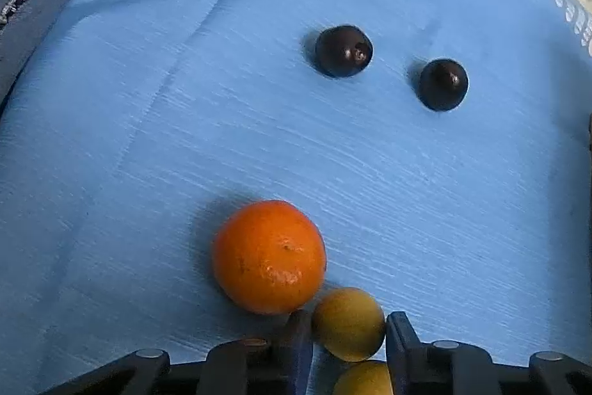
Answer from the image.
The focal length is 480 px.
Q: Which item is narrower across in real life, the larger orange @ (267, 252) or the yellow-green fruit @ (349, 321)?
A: the yellow-green fruit
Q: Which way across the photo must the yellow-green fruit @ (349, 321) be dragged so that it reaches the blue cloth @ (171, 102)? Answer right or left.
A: left
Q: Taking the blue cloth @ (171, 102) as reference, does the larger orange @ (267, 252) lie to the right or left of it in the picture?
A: right
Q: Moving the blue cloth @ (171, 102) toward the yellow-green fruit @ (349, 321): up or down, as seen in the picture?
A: down
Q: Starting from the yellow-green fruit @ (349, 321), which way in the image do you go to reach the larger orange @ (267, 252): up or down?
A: up
